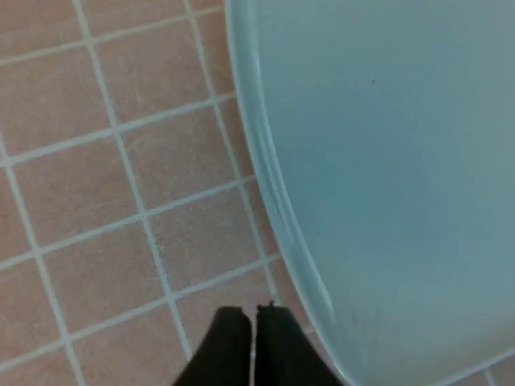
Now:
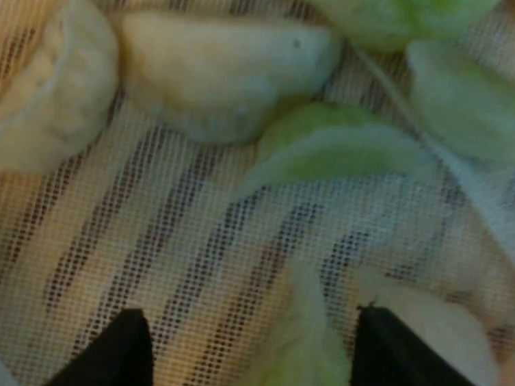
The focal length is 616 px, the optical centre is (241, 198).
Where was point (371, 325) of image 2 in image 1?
on the gripper
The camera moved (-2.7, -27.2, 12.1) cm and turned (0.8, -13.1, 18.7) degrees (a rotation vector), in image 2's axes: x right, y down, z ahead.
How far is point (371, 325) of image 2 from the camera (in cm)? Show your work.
Match in image 1: it moves with the camera, so can't triangulate
Estimated depth ≈ 10.5 cm
